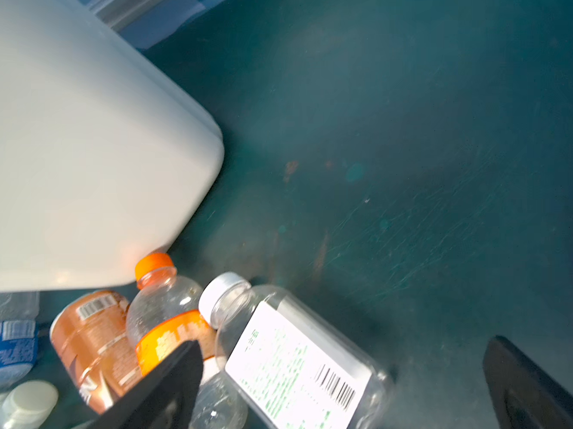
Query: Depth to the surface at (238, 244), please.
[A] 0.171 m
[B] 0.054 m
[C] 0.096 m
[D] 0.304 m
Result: [D] 0.304 m
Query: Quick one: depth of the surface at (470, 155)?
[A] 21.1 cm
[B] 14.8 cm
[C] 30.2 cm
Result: [A] 21.1 cm
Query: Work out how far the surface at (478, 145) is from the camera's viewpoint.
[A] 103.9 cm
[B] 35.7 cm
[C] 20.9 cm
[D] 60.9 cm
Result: [C] 20.9 cm
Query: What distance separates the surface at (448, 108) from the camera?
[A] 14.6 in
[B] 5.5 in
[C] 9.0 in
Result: [C] 9.0 in
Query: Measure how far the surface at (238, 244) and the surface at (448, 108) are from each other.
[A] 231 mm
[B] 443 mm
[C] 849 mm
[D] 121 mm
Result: [A] 231 mm
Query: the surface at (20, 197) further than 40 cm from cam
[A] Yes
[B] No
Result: [B] No
